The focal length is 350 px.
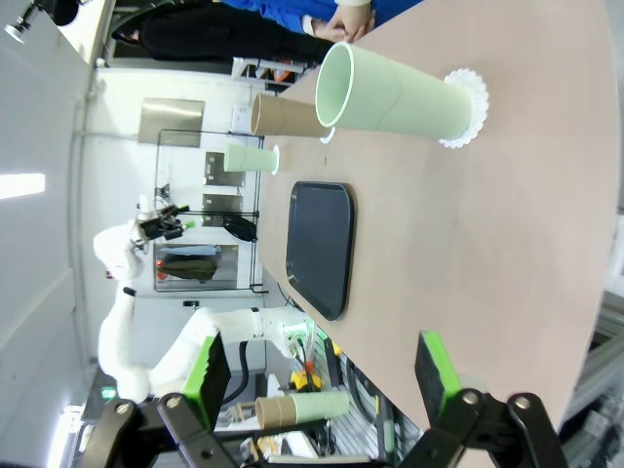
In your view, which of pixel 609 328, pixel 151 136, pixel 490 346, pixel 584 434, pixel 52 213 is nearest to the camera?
pixel 490 346

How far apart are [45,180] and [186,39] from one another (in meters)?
2.020

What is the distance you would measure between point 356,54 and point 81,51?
14.949 ft

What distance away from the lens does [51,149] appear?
2.743 meters

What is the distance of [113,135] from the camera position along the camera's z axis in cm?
375.9

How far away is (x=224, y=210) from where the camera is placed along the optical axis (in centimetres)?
436.6

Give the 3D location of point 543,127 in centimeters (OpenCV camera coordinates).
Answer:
(21.2, -10.8, 26.6)

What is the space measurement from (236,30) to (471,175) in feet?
7.367

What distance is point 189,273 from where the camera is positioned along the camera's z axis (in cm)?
408.6

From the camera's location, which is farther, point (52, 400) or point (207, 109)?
point (207, 109)

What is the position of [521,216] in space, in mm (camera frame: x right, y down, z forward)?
(199, -26, 298)

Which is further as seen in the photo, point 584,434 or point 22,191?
point 22,191

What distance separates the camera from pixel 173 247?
164.62 inches

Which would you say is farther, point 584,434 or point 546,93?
point 584,434

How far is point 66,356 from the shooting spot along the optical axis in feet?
10.537

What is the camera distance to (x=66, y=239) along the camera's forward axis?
341.3cm

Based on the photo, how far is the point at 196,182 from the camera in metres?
4.203

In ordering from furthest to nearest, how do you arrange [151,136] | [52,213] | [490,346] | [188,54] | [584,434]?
[151,136] > [52,213] > [188,54] > [584,434] > [490,346]

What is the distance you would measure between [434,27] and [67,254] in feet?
14.189

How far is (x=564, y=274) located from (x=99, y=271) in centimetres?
467.9

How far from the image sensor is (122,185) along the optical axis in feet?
12.751

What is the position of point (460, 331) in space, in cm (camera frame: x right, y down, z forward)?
(16.8, 9.9, 37.3)

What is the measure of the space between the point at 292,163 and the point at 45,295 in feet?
10.263
